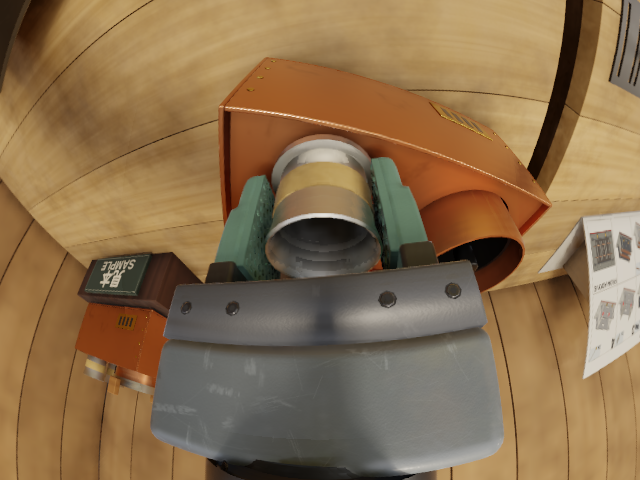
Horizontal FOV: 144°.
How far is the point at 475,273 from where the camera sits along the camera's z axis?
0.650 feet

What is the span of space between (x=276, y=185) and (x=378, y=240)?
66mm

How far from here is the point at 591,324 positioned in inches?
9.72

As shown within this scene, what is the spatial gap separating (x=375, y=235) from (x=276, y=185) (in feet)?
0.216

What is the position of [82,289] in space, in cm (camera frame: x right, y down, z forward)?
(-54.2, 11.3, 39.2)

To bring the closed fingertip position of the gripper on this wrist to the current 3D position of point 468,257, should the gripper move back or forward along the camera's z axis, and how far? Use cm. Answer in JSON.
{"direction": "forward", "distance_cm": 3.2}

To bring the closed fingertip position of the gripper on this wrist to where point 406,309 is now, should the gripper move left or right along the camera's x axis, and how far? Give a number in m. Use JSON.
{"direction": "right", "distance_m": 0.020}

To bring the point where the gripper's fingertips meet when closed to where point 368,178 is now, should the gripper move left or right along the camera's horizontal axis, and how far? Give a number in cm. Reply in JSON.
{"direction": "right", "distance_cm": 2.4}

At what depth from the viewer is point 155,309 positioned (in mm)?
378

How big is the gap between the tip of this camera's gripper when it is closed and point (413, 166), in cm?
5.6

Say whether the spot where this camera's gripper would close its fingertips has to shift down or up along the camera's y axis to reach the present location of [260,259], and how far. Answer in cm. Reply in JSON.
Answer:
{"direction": "down", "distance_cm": 3.1}

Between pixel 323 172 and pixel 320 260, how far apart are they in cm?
4.7

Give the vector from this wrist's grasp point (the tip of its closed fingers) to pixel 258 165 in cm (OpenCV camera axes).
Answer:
(-3.7, -1.9, 0.8)

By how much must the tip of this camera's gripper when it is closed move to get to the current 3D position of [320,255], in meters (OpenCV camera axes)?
(-0.002, 0.031, 0.002)

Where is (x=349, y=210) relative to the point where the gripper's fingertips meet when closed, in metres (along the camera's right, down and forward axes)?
(0.009, 0.013, -0.038)

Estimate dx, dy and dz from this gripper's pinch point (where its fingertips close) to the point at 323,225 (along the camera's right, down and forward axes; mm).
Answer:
(0, 15, 14)

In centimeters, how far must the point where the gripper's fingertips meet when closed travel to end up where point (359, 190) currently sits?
3.0

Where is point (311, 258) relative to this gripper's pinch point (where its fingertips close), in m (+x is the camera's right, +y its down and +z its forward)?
(-0.006, 0.033, 0.000)

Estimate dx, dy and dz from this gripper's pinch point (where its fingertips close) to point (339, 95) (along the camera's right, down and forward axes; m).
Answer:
(0.010, -0.064, 0.008)

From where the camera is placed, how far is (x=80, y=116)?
0.185 metres
